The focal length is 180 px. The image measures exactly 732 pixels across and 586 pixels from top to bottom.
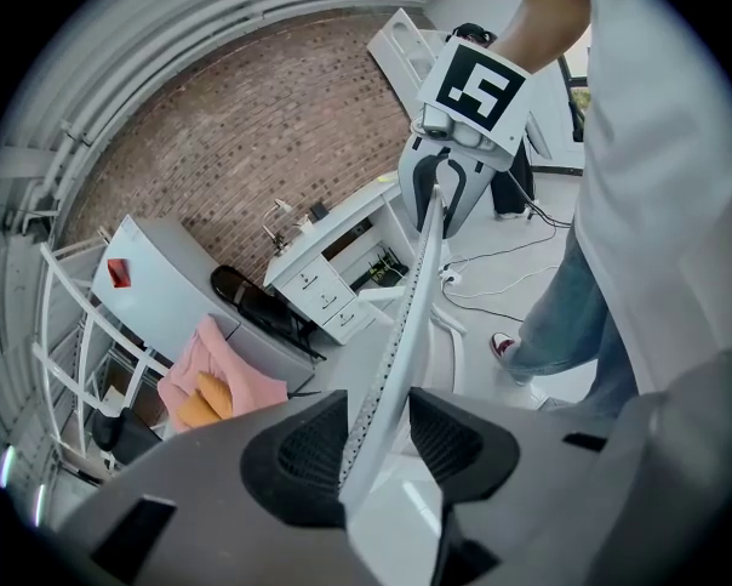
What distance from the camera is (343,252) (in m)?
1.501

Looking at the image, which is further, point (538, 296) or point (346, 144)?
point (346, 144)

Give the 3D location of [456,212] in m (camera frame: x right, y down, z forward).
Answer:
(0.096, -0.087, 0.175)

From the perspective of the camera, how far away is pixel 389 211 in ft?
3.572

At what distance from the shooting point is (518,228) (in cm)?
116.1

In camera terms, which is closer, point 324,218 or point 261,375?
point 261,375

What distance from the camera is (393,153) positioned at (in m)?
1.432

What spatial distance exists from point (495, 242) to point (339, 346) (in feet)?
4.799

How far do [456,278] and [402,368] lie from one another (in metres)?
1.238

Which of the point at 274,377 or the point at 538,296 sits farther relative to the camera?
the point at 274,377

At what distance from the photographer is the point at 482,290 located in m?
1.019

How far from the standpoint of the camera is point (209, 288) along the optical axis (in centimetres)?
85.4

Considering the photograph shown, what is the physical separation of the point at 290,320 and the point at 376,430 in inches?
51.85

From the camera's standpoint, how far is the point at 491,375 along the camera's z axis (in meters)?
0.695

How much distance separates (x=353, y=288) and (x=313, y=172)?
3.447ft

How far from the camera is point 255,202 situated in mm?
1181

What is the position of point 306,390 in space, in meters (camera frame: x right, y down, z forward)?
(-0.450, 0.718, 1.236)

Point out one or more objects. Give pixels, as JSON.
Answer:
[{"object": "backrest", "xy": [401, 336]}]
